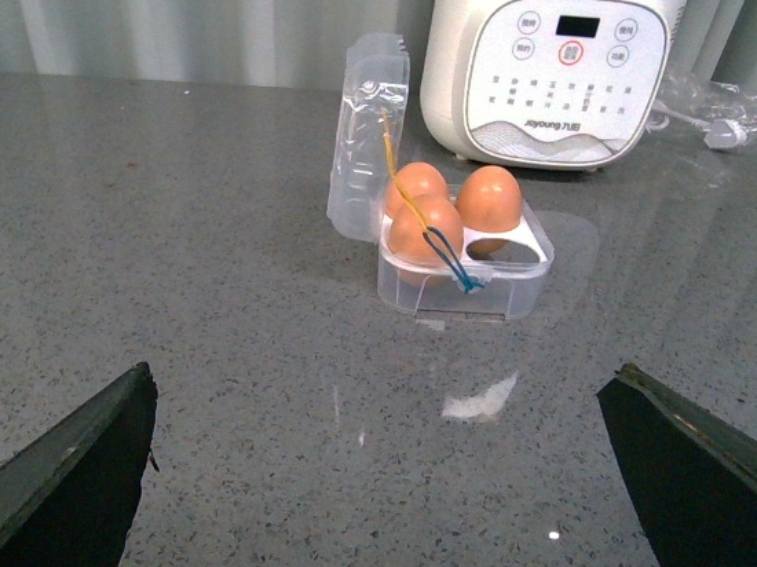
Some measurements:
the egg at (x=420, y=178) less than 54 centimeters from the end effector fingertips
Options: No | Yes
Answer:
Yes
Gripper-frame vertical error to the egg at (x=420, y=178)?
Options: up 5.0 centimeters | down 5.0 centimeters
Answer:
down 5.0 centimeters
